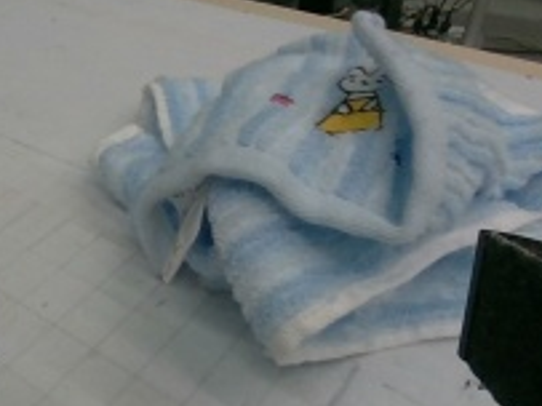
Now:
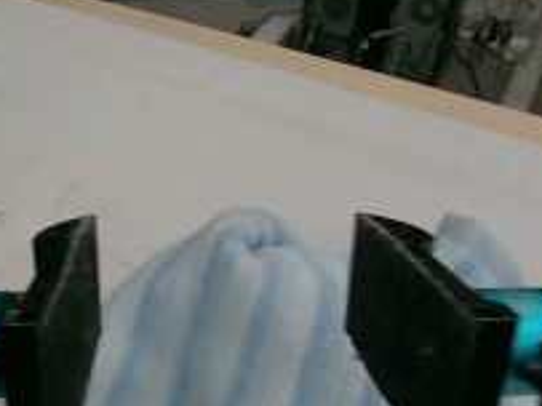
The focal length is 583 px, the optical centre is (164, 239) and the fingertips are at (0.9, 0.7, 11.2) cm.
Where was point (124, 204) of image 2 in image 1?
[25, 99]
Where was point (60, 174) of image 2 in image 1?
out of view
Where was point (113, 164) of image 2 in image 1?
[19, 71]
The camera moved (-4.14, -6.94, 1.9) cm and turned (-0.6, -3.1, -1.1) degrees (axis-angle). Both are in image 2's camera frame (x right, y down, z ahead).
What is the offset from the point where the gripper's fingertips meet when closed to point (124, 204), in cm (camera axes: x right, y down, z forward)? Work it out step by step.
In image 1: (25, 99)
Lens distortion: small
With the camera's turn undone = (25, 99) rotated by (0.6, 3.1, 1.1) degrees = (60, 92)
Disparity in y = 92 - 204 = -112 px
Pixels from centre = 92 - 239 = -147 px
Depth = (focal length · move down - pixels from centre · move ahead) / disparity = (583 · (-6.94) - (-147) · 1.9) / (-112) = (-4046.02 - (-279.3)) / (-112) = -3766.72 / (-112) = 33.6 cm
Right of the camera = (x - centre x) · depth / focal length = (124 - 164) · 33.6 / 583 = -2.3 cm
Down from the camera = (y - centre y) · depth / focal length = (204 - 239) · 33.6 / 583 = -2.0 cm
Offset = (right, down, depth) - fingertips = (-2.3, -2.0, 33.6) - (0.9, 0.7, 11.2) = (-3.2, -2.7, 22.4) cm
Would closing now pinch that exact spot? no
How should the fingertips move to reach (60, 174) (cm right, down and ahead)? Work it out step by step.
In image 1: out of view, so can't triangulate
Depth ≈ 35.8 cm
Right of the camera = (x - centre x) · depth / focal length = (60 - 164) · 35.8 / 583 = -6.4 cm
Down from the camera = (y - centre y) · depth / focal length = (174 - 239) · 35.8 / 583 = -4.0 cm
Offset = (right, down, depth) - fingertips = (-6.4, -4.0, 35.8) - (0.9, 0.7, 11.2) = (-7.3, -4.7, 24.6) cm
Would closing now pinch that exact spot? no
